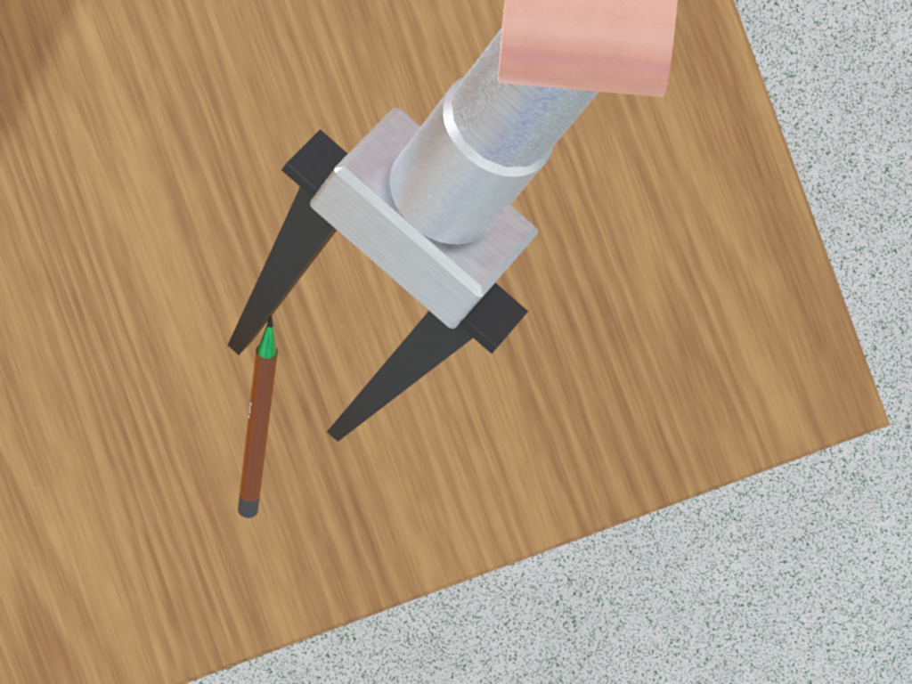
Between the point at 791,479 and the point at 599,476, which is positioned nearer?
the point at 599,476

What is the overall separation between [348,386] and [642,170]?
0.561 ft

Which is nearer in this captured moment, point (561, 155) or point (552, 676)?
point (561, 155)

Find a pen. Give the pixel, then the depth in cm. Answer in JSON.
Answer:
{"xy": [257, 423], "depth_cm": 123.0}

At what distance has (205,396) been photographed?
4.423 ft

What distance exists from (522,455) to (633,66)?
0.41 meters

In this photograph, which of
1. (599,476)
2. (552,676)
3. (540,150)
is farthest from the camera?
(552,676)

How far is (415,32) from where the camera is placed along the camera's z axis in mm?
1351

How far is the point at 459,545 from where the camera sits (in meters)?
1.35

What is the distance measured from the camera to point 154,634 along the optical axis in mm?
1346

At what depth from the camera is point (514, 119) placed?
3.295 ft

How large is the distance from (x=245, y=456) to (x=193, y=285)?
0.13m

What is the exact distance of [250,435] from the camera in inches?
48.72

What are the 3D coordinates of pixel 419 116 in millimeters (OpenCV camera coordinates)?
(-17, -106, 1350)

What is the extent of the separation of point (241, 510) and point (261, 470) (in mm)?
29

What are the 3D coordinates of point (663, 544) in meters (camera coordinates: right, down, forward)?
(0.158, 0.154, 2.183)

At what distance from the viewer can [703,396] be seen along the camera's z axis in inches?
53.09

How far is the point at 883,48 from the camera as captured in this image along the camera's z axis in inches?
86.18
